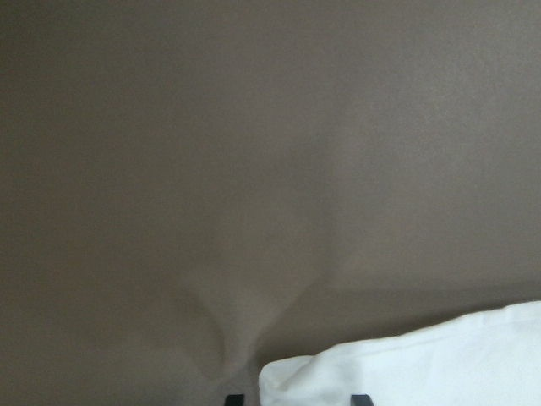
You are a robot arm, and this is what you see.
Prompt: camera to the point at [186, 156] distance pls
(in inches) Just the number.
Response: 6.2

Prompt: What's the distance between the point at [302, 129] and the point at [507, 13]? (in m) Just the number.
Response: 0.121

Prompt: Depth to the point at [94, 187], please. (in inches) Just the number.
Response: 5.9

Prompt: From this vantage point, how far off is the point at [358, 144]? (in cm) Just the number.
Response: 17.7

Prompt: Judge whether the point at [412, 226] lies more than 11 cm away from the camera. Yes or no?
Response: yes

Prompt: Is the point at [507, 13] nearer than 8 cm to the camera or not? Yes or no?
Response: no

